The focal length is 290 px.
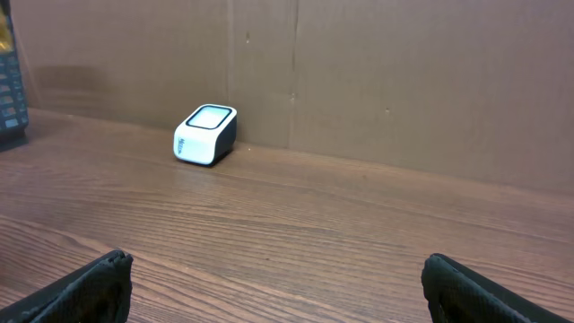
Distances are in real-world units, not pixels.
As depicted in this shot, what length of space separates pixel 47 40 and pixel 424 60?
2.959ft

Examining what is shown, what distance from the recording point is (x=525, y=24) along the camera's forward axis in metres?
0.464

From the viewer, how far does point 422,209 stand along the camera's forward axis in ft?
1.536

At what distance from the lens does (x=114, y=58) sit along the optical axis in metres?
0.705

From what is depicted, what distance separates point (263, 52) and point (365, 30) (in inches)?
7.99

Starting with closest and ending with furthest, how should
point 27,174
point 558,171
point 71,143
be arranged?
point 27,174
point 558,171
point 71,143

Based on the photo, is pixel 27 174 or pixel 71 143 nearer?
pixel 27 174

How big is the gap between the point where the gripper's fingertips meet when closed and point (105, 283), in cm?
5.2

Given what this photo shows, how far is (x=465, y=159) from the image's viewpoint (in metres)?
0.566

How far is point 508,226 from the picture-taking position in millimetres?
439

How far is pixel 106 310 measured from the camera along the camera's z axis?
0.083 meters

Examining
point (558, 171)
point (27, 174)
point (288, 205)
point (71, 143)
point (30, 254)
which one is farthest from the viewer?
point (71, 143)

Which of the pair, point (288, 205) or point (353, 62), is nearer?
point (288, 205)

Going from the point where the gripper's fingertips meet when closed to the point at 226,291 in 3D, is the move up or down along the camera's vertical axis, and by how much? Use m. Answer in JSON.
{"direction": "down", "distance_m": 0.103}

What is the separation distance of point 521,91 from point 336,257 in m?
0.443

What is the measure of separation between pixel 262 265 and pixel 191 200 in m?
0.174

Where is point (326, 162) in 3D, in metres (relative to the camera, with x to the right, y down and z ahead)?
(0.087, 0.006, 0.607)

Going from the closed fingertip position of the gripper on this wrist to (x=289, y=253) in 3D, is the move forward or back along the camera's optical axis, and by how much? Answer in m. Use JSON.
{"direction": "forward", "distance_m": 0.267}

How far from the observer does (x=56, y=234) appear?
0.365 metres

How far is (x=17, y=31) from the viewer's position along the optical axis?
76.0 centimetres

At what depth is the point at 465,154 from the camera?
562mm

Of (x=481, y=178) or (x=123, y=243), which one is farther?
(x=481, y=178)

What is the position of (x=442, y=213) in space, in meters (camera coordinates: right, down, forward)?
(0.252, 0.084, 0.461)

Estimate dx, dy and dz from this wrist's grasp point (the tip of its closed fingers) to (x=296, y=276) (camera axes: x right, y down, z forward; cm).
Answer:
(1.4, 9.7, 23.3)

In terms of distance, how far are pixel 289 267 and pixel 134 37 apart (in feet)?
2.073

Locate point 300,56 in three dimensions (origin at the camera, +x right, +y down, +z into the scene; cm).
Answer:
(3.1, -20.6, 57.6)

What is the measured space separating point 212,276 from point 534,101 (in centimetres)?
59.1
